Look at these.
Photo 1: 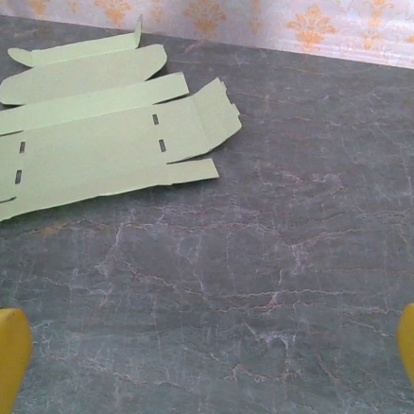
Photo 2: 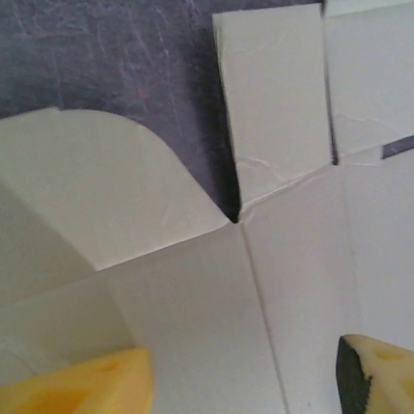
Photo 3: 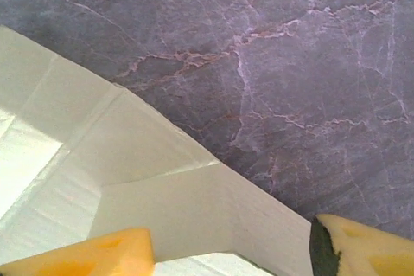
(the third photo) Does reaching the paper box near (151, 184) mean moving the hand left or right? Left.
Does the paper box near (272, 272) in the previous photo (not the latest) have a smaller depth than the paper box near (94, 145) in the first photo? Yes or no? Yes.
